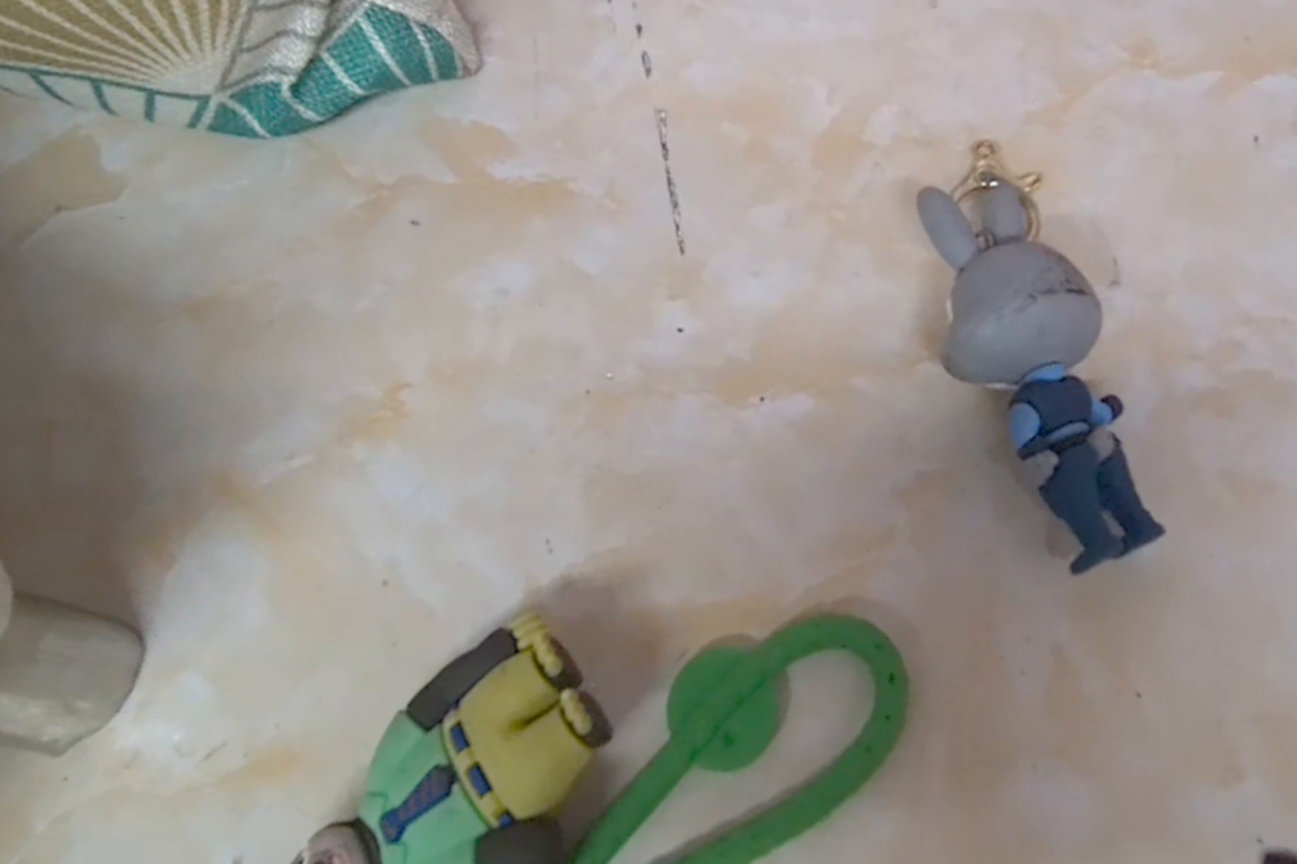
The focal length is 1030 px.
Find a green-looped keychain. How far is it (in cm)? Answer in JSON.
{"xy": [728, 696], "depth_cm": 20.6}
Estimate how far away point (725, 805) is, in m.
0.20
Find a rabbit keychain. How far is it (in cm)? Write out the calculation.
Location: (1023, 305)
Opposite edges: (952, 195), (1129, 550)
Size in the image = √((1129 − 952)² + (550 − 195)²) = 397 px
Physical size ≈ 8.0 cm
Depth = focal length × physical size ÷ size in the image = 1030 × 8.0 ÷ 397 = 20.8 cm
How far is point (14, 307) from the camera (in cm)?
26.6
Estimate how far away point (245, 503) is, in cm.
23.8
